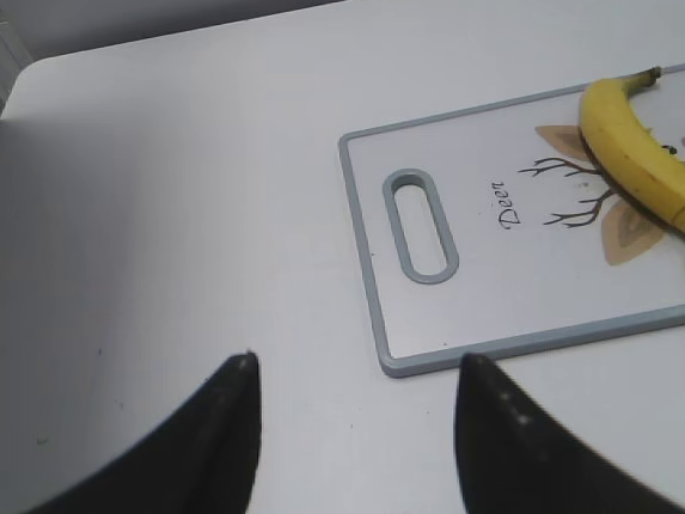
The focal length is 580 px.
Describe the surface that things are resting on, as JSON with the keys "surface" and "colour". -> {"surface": "smooth flat tabletop", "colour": "white"}
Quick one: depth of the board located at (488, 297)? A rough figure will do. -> About 377mm.
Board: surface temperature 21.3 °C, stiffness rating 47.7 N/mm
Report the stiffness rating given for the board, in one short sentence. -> The board's stiffness rating is 47.7 N/mm.
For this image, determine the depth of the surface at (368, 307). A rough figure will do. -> The surface at (368, 307) sits about 387mm away.
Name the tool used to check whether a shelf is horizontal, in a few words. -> A spirit level
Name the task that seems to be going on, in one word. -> Grasping
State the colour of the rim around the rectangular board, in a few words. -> Grey
